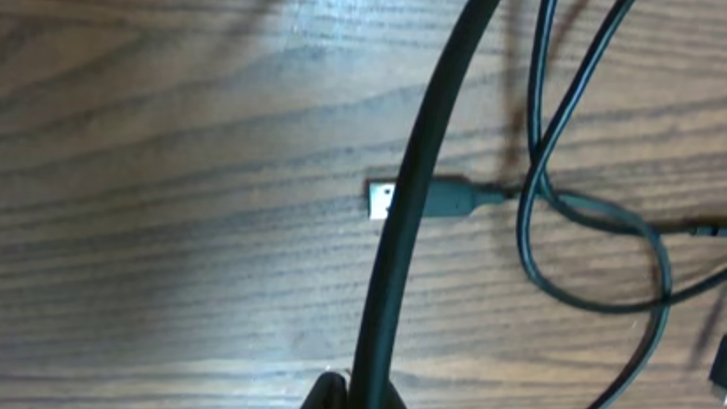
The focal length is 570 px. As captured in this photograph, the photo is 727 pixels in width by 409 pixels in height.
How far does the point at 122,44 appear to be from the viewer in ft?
0.56

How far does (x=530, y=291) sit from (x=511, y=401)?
0.176 ft

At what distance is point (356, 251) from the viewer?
0.21m

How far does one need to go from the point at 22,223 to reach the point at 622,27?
0.703 feet

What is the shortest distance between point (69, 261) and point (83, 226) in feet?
0.05

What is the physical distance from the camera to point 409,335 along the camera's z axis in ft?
0.75

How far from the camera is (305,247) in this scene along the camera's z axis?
207 mm

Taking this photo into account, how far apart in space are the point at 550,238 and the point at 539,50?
0.247 ft

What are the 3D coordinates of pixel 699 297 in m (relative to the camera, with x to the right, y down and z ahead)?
(0.149, 0.041, 0.252)

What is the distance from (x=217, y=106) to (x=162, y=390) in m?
0.11

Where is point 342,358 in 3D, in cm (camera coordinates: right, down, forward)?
(-0.8, 6.1, 22.6)

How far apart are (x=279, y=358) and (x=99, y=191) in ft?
0.29

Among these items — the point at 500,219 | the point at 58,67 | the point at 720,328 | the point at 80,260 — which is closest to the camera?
the point at 58,67

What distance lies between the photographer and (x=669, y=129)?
219 millimetres

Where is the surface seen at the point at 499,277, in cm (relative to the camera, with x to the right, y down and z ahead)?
(5.4, 2.9, 22.7)

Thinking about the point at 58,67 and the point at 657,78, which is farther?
the point at 657,78

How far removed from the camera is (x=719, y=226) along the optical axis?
0.23 metres

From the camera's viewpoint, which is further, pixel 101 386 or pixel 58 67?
pixel 101 386

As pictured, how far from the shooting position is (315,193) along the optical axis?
20.0 centimetres

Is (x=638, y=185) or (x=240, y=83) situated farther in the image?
(x=638, y=185)

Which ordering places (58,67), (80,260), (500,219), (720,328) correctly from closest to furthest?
(58,67) → (80,260) → (500,219) → (720,328)

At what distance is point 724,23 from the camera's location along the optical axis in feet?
0.68

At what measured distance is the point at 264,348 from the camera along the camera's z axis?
218mm
